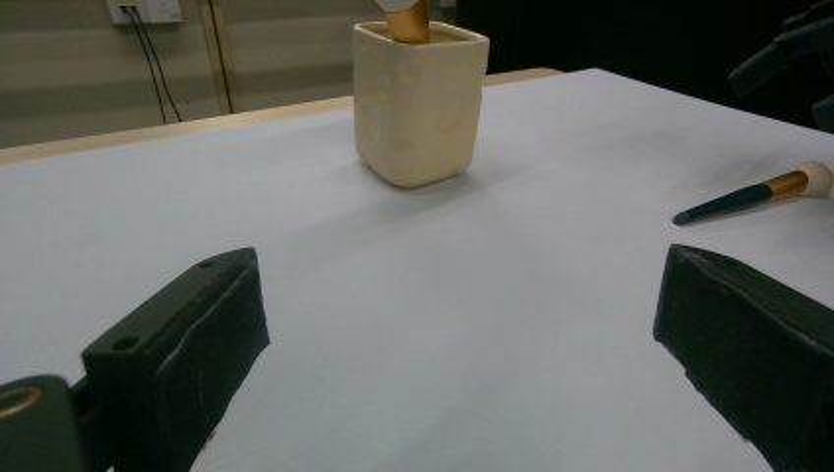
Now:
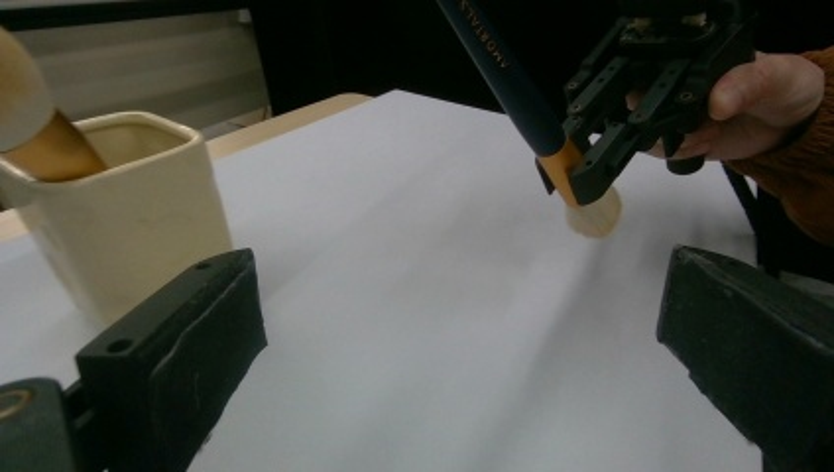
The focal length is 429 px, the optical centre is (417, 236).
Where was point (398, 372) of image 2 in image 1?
[601, 252]
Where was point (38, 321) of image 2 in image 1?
[331, 163]
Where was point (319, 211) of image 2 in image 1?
[528, 141]
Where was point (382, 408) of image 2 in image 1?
[588, 269]
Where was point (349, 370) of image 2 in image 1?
[559, 241]
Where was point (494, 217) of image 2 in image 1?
[693, 175]
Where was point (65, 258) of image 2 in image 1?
[382, 107]
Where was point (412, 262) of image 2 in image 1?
[612, 189]
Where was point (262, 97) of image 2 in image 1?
hidden
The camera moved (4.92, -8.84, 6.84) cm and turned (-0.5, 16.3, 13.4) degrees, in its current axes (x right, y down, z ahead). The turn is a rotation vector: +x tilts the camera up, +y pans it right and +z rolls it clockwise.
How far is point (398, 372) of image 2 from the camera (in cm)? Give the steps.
Same point in image 1: (601, 252)
Lens distortion: small
Corrected for the turn = (601, 252) rotated by (0.5, -16.3, -13.4) degrees = (468, 221)
Disparity in y = 221 - 372 = -151 px
Pixels from centre = 221 - 236 = -15 px
Depth = (focal length * move down - pixels from centre * move ahead) / disparity = (429 * (-8.84) - (-15) * 6.84) / (-151) = (-3792.36 - (-102.6)) / (-151) = -3689.76 / (-151) = 24.4 cm
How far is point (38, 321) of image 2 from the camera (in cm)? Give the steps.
Same point in image 1: (331, 163)
Lens distortion: small
Corrected for the turn = (331, 163) rotated by (0.5, -16.3, -13.4) degrees = (176, 191)
Disparity in x = 176 - 38 = 138 px
Pixels from centre = 176 - 417 = -241 px
Depth = (focal length * move right - pixels from centre * move ahead) / disparity = (429 * 4.92 - (-241) * 6.84) / 138 = (2110.68 - (-1648.44)) / 138 = 3759.12 / 138 = 27.2 cm
